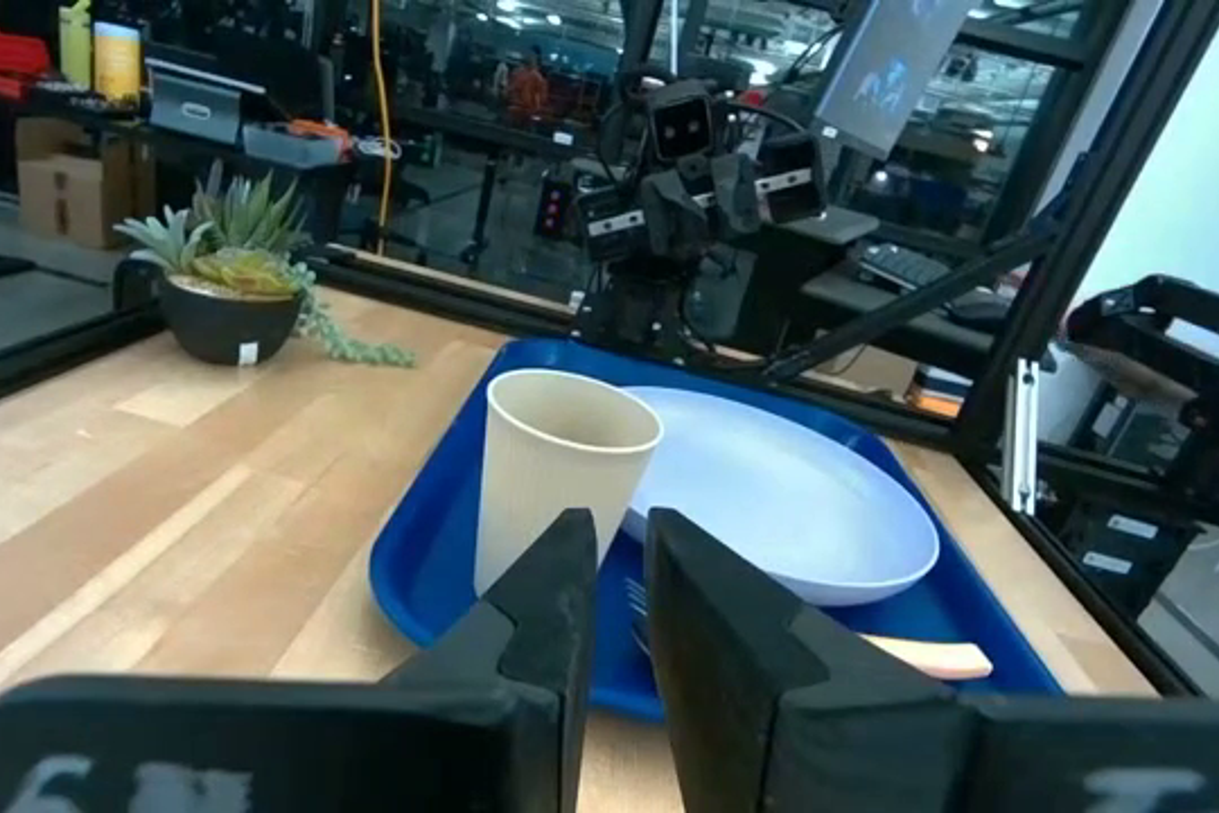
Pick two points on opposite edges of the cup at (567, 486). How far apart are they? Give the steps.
True span ≈ 6.8 cm
Opposite edges: (483, 480), (632, 491)
Span in pixels = √((632 − 483)² + (491 − 480)²) = 149 px
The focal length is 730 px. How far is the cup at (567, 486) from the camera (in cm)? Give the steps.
Distance from the camera = focal length × true span / span in pixels = 730 × 6.8 / 149 = 33.3 cm
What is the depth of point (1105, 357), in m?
0.850
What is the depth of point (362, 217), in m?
2.809
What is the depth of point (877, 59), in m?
1.087
